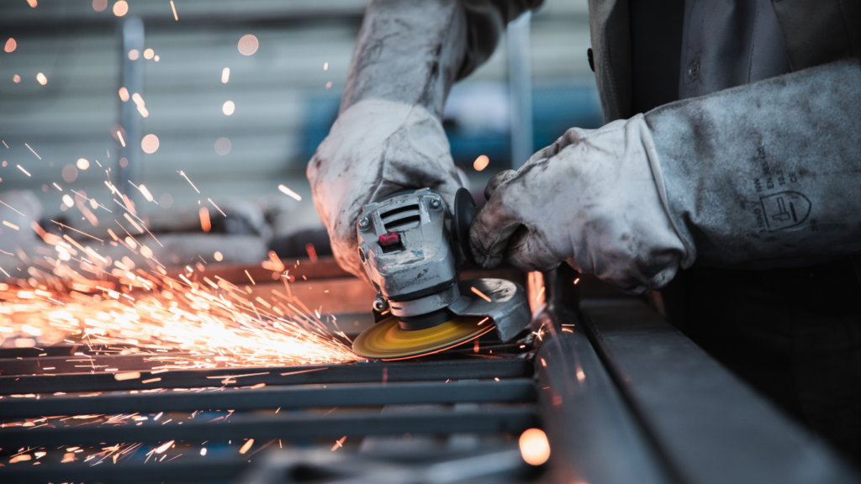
real length of the grinder disc near (417, 340)? Tell me briefly.

Maybe 11.8 centimeters.

In the real world, how wide is the angle grinder near (429, 278)? Tell me briefly.

Just about 11.9 centimeters.

Let's figure out how wide the welding glove near (585, 211) is. Tell me briefly.

My estimate is 14.2 centimeters.

What is the distance between the camera and the angle grinder near (429, 278)? Tell me briefly.

Maybe 47.7 centimeters.

